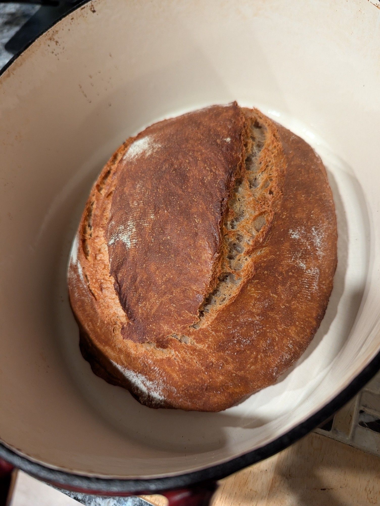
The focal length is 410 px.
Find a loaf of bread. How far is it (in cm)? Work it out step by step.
Location: (204, 259)
Opposite edges: (144, 403), (262, 114)
Size in the image = sqrt((262 - 144)^2 + (403 - 114)^2) = 312 px
Actual size: about 20.5 cm
Depth = focal length * actual size / size in the image = 410 * 20.5 / 312 = 26.9 cm
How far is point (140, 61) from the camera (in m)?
0.349
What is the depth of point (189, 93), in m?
0.375
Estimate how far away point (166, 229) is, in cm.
26.4
